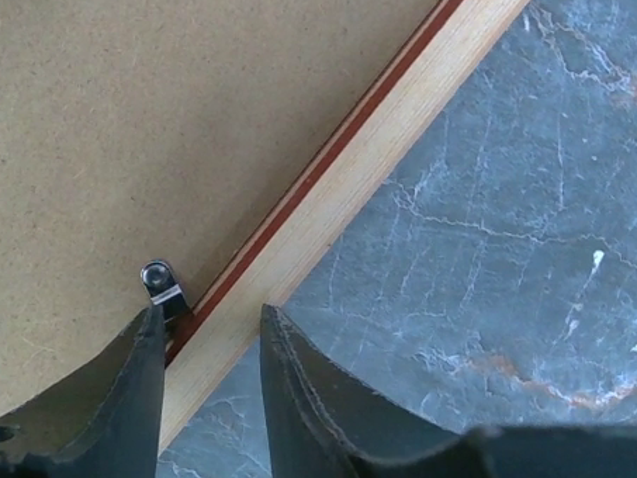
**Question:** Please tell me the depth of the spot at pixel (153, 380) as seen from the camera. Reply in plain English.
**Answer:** The camera is 11.2 cm from the spot at pixel (153, 380).

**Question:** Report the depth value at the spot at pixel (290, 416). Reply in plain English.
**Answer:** Estimated at 8.9 cm.

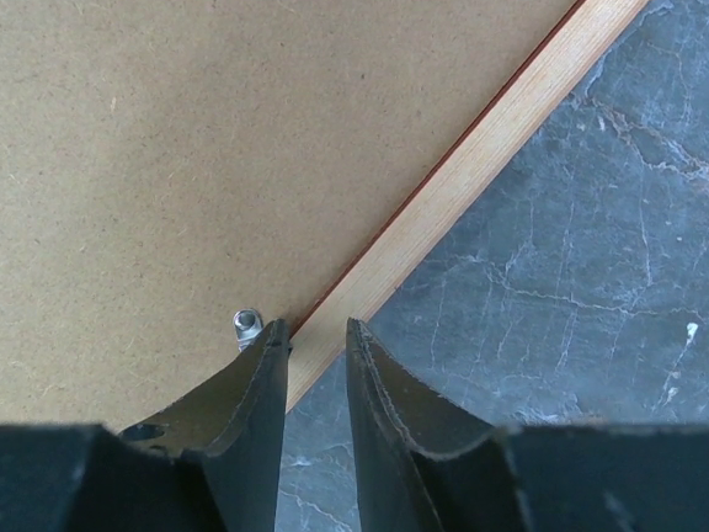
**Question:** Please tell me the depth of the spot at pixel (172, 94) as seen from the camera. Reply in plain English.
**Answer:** The camera is 14.7 cm from the spot at pixel (172, 94).

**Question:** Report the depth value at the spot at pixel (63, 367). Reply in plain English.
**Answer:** Estimated at 15.6 cm.

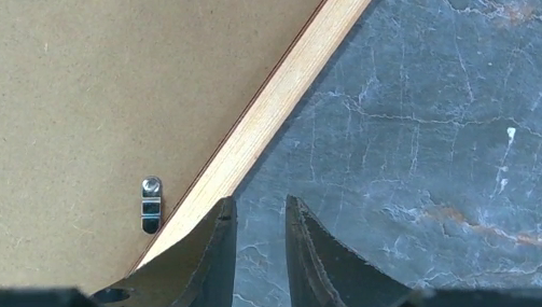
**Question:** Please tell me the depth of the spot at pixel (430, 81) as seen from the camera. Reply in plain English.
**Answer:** The camera is 21.5 cm from the spot at pixel (430, 81).

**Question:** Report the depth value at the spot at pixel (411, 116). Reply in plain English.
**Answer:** Estimated at 21.6 cm.

